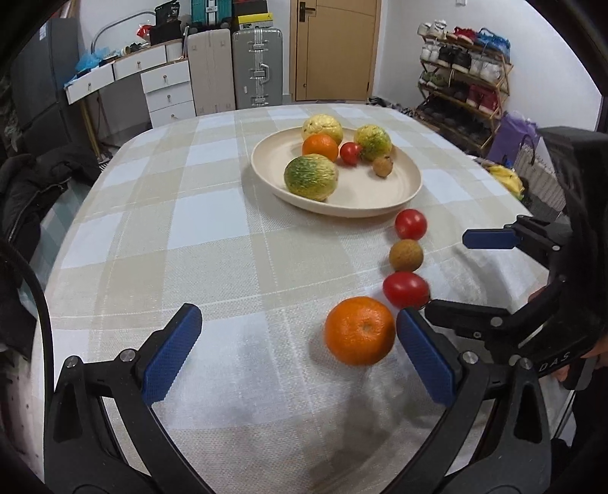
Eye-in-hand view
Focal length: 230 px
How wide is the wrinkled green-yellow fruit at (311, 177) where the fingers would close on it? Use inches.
1.9

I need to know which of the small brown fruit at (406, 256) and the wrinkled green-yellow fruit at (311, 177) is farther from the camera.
wrinkled green-yellow fruit

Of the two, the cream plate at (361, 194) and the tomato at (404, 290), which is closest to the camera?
tomato

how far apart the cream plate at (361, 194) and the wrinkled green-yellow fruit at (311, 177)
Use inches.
2.8

